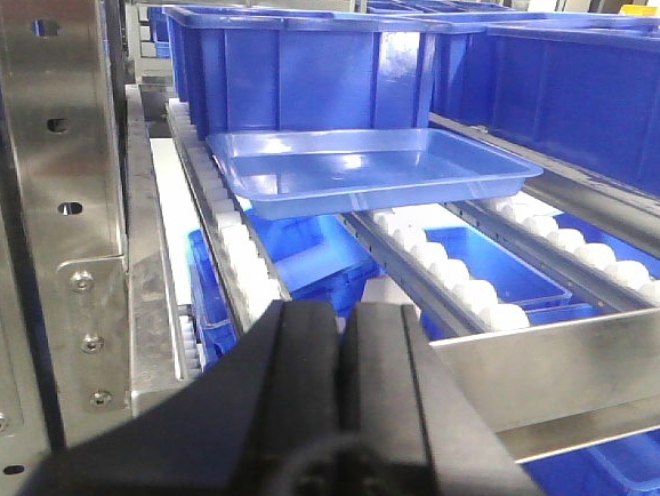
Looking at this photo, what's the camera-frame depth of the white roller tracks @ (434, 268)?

Its depth is about 47.8 centimeters.

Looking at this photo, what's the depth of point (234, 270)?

Its depth is about 37.8 centimeters.

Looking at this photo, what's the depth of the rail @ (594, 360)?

Its depth is about 34.4 centimeters.

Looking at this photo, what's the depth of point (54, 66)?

Its depth is about 27.6 centimeters.

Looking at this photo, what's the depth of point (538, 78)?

Its depth is about 78.7 centimeters.

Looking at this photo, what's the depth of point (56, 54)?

Its depth is about 27.4 centimeters.

